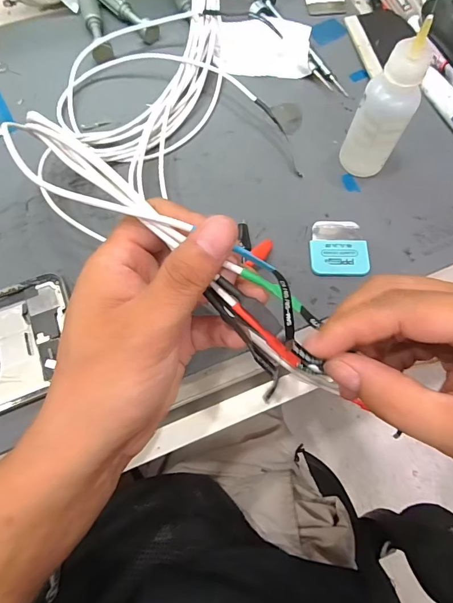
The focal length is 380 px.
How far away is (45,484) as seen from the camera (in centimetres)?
14.9

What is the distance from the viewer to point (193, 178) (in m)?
0.28

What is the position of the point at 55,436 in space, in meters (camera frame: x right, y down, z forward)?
(-0.066, 0.052, 0.150)

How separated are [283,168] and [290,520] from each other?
14.06 inches

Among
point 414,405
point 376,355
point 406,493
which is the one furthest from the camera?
point 406,493

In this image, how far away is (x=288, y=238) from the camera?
268 mm

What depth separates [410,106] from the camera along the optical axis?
0.23 meters

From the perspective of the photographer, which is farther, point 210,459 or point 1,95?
point 210,459

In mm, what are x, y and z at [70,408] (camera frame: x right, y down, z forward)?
(-60, 41, 149)

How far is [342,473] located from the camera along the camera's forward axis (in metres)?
0.97

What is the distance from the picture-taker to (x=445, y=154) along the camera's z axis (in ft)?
0.95

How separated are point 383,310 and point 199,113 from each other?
23.6 cm

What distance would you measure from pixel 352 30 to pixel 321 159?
14.8cm

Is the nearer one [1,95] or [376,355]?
[376,355]

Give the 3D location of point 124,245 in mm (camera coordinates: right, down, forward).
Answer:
(-44, -24, 164)

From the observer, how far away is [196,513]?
397 mm

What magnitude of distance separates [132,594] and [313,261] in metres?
0.30

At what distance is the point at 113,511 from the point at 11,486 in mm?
320

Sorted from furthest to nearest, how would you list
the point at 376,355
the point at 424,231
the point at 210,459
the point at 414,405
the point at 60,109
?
the point at 210,459 > the point at 60,109 > the point at 424,231 > the point at 376,355 > the point at 414,405

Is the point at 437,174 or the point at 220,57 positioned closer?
the point at 437,174

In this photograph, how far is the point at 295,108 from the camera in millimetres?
303

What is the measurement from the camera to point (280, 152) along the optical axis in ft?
0.95

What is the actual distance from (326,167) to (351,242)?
66mm
